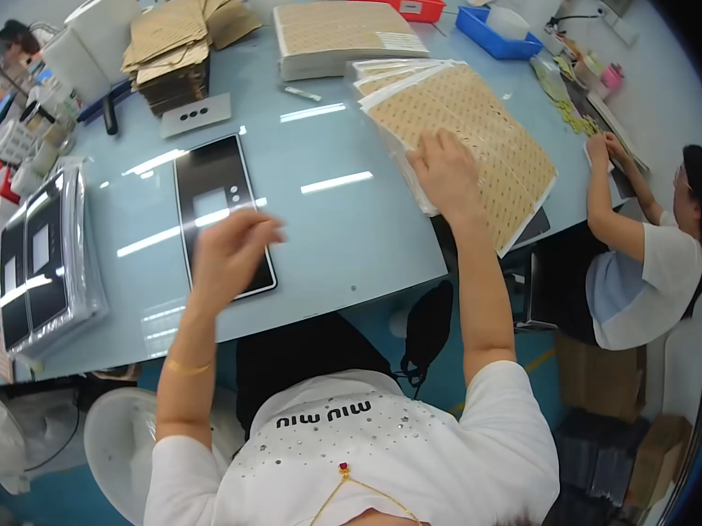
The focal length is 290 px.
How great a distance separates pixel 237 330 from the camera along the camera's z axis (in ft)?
1.164

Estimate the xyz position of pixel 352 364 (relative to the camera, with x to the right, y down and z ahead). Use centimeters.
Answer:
(0.8, 22.2, 60.1)

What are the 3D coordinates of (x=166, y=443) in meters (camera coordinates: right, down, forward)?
(-0.199, 0.204, 0.221)

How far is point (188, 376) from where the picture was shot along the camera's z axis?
0.265m

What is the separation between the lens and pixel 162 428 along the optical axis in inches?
9.97

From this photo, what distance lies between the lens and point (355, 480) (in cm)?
18.3

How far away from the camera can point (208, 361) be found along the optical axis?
11.45 inches

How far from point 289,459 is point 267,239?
0.702ft

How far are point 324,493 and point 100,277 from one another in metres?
0.457

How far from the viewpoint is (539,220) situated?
506 mm

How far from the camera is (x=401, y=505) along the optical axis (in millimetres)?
148

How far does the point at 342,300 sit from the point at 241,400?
35.2 centimetres

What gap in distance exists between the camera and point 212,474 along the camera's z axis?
21.4 centimetres

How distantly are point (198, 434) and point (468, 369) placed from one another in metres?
0.378

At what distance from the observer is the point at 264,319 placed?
0.368m

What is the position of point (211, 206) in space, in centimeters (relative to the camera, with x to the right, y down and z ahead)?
(-21.6, -9.2, 40.2)
